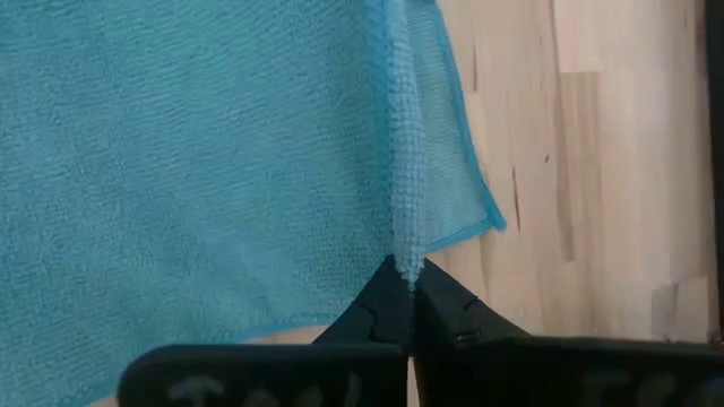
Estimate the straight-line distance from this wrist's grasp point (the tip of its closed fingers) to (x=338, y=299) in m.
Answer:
0.047

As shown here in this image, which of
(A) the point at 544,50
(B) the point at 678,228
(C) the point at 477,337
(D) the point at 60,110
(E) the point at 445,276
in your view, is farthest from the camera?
(B) the point at 678,228

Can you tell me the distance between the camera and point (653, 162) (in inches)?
7.45

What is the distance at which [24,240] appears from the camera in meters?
0.121

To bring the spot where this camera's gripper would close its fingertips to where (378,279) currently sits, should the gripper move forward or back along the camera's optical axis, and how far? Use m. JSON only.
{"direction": "back", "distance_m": 0.023}

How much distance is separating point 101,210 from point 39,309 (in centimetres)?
3.8

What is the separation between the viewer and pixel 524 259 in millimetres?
173

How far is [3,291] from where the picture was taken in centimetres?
12.0

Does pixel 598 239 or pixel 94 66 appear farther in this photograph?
pixel 598 239

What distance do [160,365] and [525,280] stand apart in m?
0.170

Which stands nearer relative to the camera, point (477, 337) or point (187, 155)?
point (477, 337)

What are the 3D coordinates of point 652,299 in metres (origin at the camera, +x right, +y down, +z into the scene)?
(0.154, 0.050, 0.194)

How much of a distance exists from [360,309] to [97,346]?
113 millimetres

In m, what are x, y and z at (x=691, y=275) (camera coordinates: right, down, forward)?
(0.181, 0.038, 0.200)

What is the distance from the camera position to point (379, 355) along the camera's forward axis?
0.115ft

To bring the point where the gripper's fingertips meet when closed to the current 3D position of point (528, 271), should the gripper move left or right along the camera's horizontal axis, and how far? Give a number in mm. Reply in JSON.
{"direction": "right", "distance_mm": 68}

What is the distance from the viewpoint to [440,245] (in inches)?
6.33

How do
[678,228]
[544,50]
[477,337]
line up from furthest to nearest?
[678,228] → [544,50] → [477,337]

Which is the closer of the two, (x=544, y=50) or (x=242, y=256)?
(x=242, y=256)

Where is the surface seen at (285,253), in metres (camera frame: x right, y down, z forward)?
(-0.031, 0.019, 0.144)

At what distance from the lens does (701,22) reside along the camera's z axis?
0.192 meters

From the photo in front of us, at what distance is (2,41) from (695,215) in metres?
0.313

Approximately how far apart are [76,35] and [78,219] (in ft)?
0.204

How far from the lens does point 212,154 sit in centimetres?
13.6

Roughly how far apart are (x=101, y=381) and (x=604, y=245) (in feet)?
0.743

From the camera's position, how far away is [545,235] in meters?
0.175

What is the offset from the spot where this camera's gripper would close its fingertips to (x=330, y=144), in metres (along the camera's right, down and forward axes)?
(-0.023, -0.042, 0.033)
